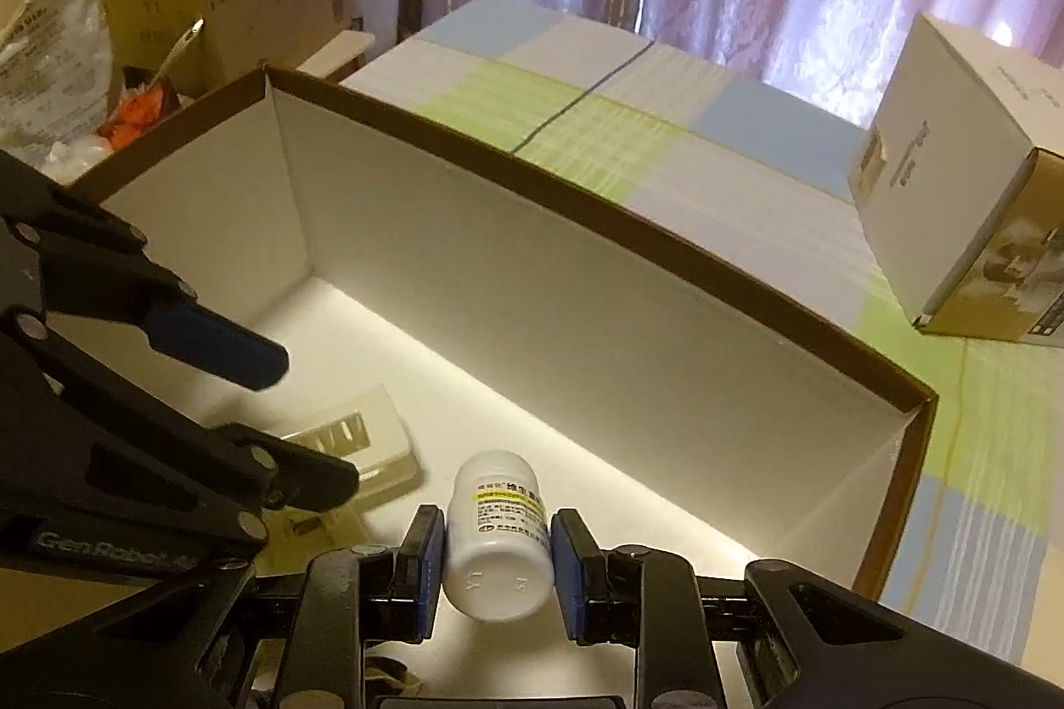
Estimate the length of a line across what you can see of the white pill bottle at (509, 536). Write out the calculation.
Physical span ≈ 2.0 cm
Opposite edges: (446, 536), (548, 536)
Span in the image = 548 - 446 = 102 px
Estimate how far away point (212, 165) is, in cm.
20.7
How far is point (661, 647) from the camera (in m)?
0.069
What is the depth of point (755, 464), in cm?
18.6
